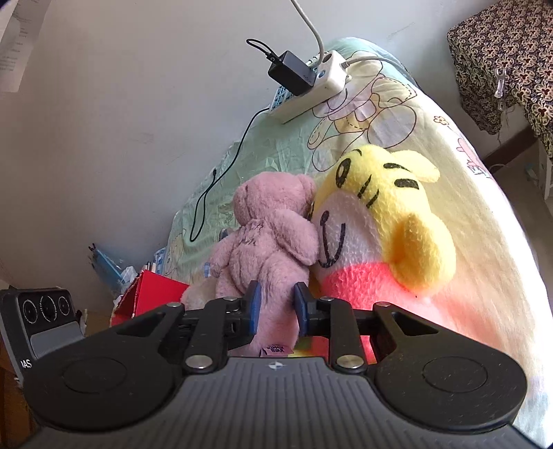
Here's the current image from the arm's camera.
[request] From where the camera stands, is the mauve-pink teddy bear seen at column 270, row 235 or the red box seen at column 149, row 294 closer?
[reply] The mauve-pink teddy bear
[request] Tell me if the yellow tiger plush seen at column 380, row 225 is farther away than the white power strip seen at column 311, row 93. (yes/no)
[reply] No
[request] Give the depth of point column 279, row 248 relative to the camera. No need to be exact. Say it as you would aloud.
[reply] Six inches
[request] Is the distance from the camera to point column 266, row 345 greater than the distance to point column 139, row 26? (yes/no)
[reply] No
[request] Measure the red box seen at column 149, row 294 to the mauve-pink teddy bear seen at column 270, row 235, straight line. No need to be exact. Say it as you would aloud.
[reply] Ten inches
